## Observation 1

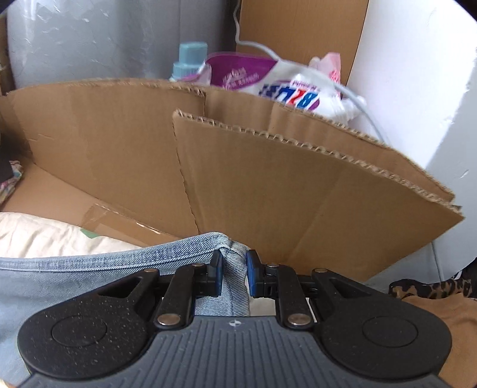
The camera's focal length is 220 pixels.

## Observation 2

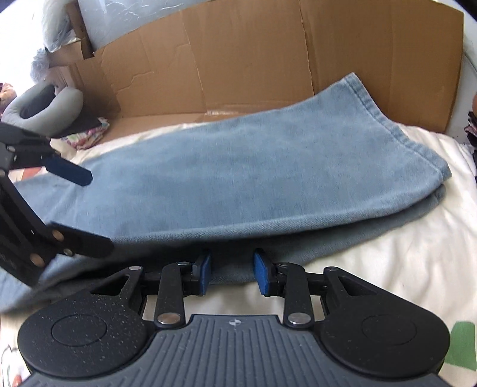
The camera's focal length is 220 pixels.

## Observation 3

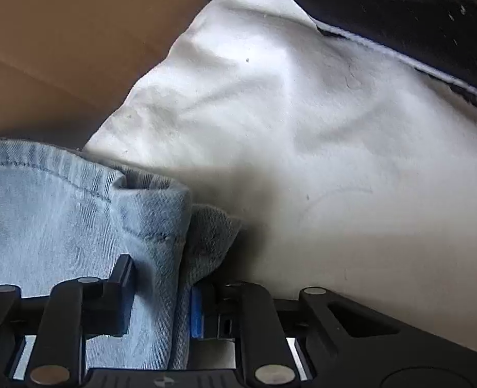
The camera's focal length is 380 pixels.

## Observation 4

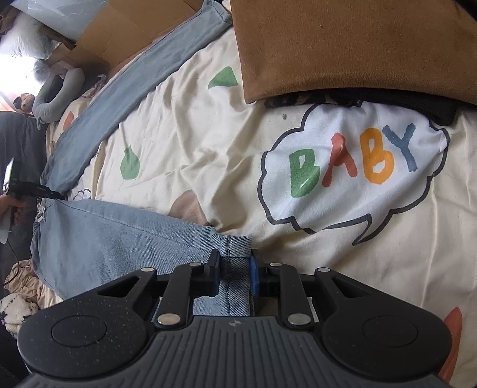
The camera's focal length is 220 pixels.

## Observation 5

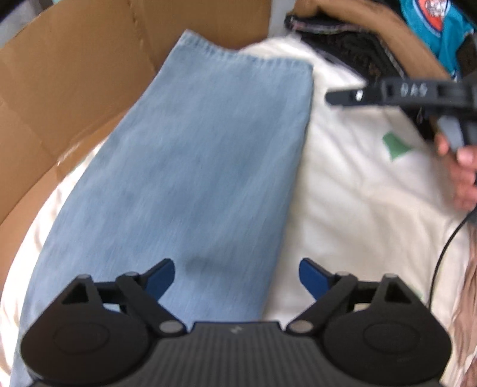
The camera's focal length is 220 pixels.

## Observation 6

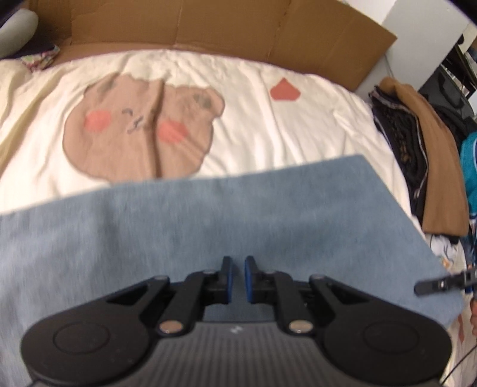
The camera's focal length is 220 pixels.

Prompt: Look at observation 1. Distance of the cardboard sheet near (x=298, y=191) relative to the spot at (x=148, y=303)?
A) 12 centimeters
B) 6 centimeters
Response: A

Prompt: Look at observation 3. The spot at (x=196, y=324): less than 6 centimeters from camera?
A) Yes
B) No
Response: B

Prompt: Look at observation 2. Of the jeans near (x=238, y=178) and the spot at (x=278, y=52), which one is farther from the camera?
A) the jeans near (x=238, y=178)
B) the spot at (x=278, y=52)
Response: B

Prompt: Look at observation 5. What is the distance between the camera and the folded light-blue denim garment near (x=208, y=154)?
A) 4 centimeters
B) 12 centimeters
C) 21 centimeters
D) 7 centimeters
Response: C

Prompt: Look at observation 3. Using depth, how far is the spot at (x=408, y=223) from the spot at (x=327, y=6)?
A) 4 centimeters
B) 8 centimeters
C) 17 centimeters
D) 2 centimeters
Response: B

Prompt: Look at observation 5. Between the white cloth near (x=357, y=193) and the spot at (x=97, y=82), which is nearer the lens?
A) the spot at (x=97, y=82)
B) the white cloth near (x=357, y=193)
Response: B

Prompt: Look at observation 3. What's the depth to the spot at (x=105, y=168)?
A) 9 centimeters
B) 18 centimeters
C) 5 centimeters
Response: B

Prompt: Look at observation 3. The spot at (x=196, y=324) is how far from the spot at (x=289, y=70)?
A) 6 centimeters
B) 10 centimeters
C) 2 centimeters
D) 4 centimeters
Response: B

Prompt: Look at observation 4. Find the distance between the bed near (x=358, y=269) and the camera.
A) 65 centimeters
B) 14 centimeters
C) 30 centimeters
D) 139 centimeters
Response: B

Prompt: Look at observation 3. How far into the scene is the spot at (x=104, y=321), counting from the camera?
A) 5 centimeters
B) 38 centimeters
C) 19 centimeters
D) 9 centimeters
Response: D

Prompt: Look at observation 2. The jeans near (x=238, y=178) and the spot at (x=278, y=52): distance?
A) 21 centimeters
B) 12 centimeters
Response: A

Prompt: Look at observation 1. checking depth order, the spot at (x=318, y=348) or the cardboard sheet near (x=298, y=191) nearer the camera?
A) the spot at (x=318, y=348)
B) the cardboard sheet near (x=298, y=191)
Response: A

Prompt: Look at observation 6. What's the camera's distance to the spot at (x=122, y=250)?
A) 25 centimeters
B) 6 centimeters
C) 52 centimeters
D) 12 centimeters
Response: D

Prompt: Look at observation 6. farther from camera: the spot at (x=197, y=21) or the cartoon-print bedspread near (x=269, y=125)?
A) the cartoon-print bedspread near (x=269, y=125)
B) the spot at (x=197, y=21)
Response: B

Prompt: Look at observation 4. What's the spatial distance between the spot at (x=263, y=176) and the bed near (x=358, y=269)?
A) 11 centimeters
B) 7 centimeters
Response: A

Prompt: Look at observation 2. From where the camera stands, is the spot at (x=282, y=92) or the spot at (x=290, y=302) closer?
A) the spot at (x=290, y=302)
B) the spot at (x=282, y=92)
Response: A

